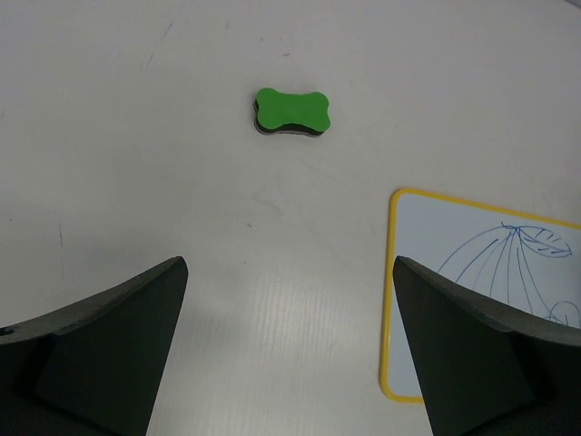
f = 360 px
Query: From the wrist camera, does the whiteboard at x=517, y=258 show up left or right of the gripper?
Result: right
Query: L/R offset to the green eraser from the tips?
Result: left: 0.009 metres
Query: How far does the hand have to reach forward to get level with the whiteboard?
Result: 0.143 metres
